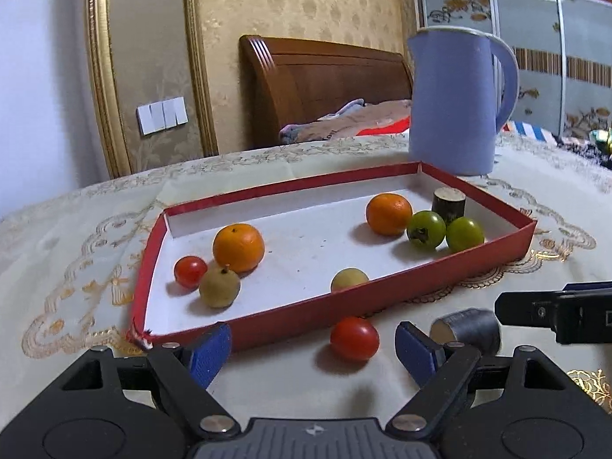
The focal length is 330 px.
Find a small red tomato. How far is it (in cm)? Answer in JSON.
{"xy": [354, 339], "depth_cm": 17.4}
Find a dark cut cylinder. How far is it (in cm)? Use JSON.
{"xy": [449, 201], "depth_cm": 28.6}
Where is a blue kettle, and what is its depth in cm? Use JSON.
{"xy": [456, 121], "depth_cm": 42.9}
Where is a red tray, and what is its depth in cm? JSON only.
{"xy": [311, 223], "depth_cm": 33.6}
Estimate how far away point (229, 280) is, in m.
0.225
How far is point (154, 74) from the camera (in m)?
0.815
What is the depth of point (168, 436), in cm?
5.3
